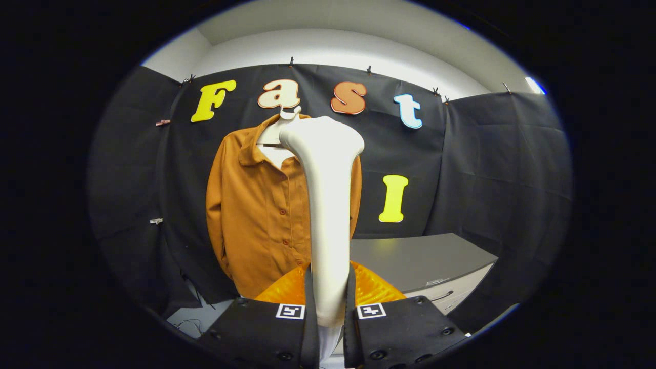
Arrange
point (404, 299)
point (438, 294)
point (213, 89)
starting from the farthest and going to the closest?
point (213, 89), point (438, 294), point (404, 299)

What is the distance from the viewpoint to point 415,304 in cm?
5.9

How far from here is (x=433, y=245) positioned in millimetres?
498

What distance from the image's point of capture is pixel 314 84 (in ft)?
2.531

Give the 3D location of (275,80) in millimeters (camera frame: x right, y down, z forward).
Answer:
(-324, -737, 721)

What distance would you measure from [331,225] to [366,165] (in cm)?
79.7

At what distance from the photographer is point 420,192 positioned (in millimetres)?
937

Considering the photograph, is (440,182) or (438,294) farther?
(440,182)

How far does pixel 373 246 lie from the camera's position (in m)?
0.524

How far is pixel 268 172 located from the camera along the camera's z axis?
0.404 metres

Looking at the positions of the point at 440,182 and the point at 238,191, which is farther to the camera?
the point at 440,182

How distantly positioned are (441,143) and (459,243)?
2.513ft

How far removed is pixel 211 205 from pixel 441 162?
122.0 centimetres

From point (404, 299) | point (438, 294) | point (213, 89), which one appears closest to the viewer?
point (404, 299)

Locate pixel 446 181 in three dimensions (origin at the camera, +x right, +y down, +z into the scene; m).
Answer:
(0.747, -0.077, 0.911)

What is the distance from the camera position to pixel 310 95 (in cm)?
77.5

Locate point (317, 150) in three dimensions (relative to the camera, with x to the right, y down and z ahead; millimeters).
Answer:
(-11, -35, 121)

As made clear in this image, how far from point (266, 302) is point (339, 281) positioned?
0.056 meters

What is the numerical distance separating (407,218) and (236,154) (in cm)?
96.9

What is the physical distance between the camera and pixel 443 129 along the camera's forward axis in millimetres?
885

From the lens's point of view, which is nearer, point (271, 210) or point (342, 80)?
point (271, 210)

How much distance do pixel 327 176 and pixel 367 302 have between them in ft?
0.322

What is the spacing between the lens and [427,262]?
1.310 ft
